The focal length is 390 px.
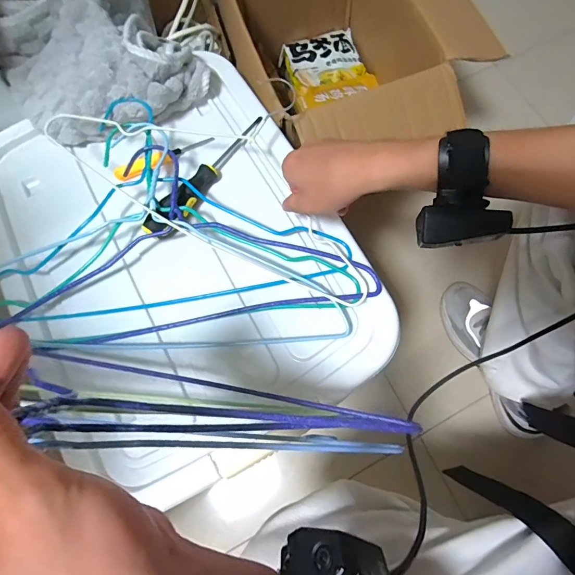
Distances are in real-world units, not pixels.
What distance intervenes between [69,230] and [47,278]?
0.207ft

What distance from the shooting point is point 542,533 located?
35.1cm

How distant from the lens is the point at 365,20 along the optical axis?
707mm

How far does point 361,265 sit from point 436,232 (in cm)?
13.2

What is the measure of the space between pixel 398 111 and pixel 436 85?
0.06 meters

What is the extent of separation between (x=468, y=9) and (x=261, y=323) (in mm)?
604

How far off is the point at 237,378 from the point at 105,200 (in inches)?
10.74

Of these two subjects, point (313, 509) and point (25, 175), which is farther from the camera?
point (25, 175)

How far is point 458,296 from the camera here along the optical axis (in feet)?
2.23

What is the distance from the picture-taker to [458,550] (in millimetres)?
344

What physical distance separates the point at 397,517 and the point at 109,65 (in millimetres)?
576

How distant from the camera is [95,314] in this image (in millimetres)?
448

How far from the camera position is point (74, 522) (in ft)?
0.49

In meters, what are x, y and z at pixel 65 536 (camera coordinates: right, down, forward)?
(-0.075, 0.085, 0.147)

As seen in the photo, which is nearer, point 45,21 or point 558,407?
point 45,21

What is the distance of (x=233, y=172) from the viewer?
488mm

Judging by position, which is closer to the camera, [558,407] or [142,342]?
[142,342]

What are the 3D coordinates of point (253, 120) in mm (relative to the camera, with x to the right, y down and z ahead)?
(-43, -222, 503)

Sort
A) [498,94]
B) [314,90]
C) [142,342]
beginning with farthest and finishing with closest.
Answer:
[498,94], [314,90], [142,342]

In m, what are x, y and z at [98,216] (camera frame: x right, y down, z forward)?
(-0.226, -0.088, 0.486)

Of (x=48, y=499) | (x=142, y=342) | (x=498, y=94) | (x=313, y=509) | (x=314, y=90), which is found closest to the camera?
(x=48, y=499)

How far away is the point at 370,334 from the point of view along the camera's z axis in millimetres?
414

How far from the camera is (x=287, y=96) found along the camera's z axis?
735 millimetres
